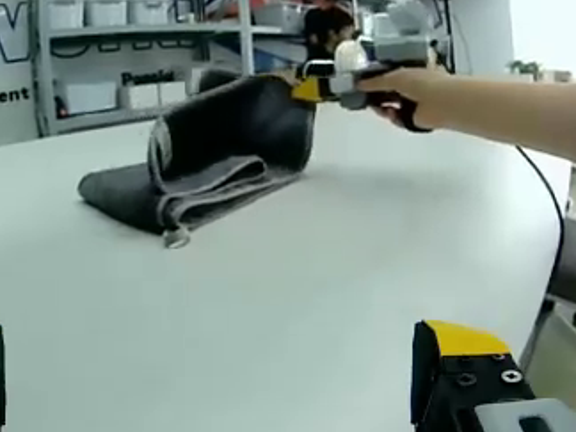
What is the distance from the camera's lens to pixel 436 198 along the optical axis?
398mm

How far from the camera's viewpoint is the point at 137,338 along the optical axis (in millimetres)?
191

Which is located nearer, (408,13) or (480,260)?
(480,260)

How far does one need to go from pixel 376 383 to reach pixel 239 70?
343.4 cm

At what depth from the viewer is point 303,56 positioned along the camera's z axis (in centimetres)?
387.8

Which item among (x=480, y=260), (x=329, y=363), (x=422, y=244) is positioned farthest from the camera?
(x=422, y=244)

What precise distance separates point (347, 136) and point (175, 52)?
2696 millimetres

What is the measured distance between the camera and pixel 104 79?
2.511m

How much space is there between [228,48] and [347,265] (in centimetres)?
340.1

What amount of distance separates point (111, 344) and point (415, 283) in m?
0.193

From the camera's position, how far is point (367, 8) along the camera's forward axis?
15.660 feet

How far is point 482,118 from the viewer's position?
0.326m

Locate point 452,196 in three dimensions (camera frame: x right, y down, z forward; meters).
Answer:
(0.189, -0.016, 0.402)

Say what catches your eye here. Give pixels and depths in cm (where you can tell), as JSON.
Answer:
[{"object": "white table", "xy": [217, 324], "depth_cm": 20.9}, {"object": "dark grey folded towel", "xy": [201, 164]}]

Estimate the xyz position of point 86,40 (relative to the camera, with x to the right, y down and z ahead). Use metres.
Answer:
(-1.479, -1.310, 2.301)

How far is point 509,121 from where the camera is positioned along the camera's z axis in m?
0.306

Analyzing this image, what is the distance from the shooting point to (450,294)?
9.05 inches
